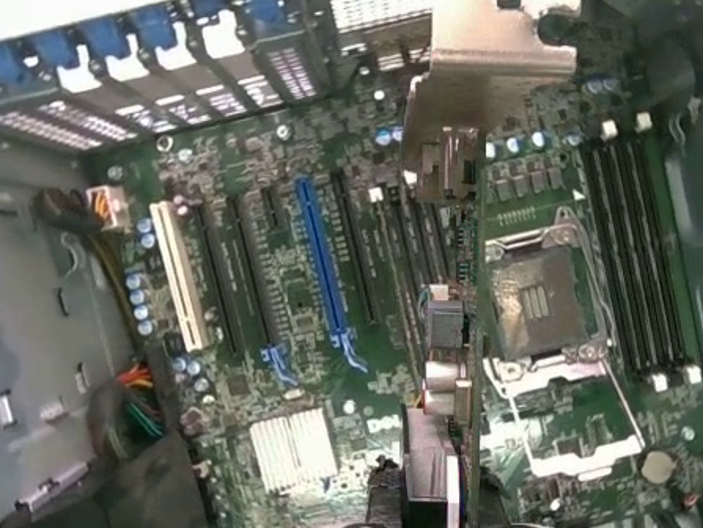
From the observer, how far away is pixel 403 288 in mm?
360

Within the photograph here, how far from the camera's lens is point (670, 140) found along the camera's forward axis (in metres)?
0.340

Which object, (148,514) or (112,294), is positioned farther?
(112,294)

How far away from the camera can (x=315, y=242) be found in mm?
355

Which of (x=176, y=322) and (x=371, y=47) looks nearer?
(x=371, y=47)

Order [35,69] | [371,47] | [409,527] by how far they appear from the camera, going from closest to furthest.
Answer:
[409,527] → [35,69] → [371,47]

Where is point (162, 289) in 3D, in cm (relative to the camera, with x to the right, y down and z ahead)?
(-11.0, 1.6, 37.2)

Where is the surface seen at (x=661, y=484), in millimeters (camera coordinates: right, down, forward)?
(188, 134, 354)

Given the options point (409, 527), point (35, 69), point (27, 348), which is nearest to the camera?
point (409, 527)

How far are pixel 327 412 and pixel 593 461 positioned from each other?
15.2 cm

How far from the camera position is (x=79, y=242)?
0.348 m

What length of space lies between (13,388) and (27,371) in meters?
0.014

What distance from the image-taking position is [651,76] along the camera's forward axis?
1.130 ft

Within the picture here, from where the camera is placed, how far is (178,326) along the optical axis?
0.373 m

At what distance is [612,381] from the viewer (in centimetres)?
33.0

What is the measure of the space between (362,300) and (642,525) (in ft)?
0.744

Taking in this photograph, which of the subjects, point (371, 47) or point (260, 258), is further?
point (260, 258)

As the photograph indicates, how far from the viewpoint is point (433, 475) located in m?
0.130

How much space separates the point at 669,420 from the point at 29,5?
1.225ft

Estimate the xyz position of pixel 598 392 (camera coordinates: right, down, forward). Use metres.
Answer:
(0.148, 0.077, 0.355)

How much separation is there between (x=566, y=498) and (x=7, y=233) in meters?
0.331

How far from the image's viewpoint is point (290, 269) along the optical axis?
36.7 cm

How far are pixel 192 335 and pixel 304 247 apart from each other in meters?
0.081
